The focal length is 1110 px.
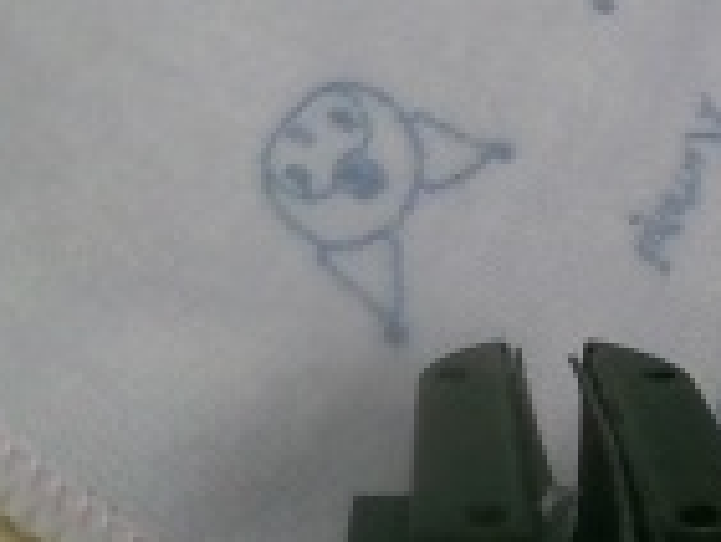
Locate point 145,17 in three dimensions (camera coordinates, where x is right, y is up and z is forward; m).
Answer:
(-0.025, 0.030, 0.139)

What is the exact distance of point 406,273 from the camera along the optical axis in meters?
0.132

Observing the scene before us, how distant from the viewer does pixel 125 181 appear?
126mm

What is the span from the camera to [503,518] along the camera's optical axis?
0.078 m

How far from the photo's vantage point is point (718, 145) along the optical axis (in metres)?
0.162

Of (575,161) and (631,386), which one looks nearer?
(631,386)

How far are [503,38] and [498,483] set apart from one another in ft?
0.302

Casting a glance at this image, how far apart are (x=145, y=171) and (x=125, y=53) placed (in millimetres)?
16

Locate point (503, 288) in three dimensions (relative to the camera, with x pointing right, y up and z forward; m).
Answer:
(0.018, -0.002, 0.138)

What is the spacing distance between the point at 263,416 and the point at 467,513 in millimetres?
42

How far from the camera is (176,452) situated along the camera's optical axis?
4.34 inches

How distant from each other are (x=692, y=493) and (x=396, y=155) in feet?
0.233

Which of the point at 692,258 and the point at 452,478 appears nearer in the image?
the point at 452,478

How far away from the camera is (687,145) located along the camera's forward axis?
16.1cm

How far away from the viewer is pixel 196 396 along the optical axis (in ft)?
0.377

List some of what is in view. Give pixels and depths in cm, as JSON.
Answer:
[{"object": "towel", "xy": [329, 140], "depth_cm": 13.7}]

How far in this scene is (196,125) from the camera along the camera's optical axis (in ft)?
0.435
